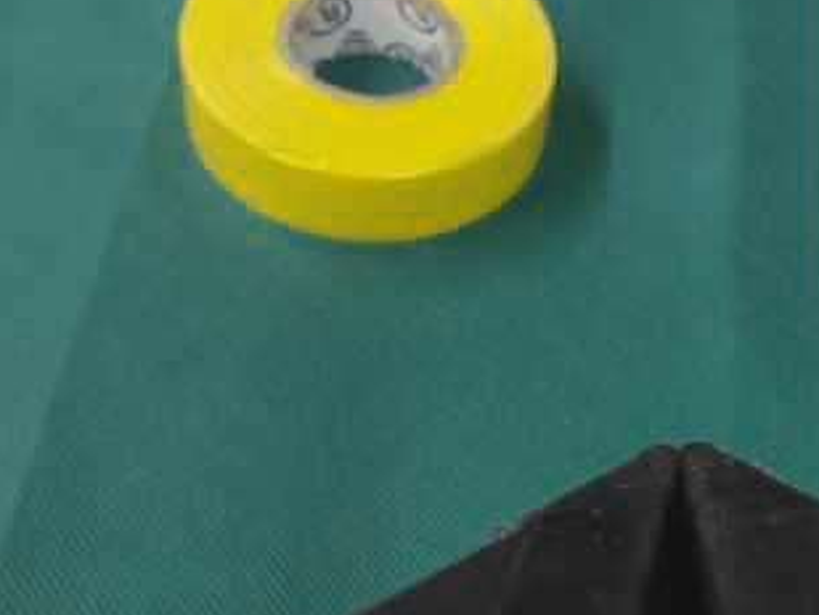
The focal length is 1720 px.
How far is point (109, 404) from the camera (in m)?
0.301
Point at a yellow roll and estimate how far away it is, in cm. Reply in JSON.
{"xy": [319, 157], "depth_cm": 31.7}
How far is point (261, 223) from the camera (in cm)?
33.0
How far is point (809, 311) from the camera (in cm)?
33.7
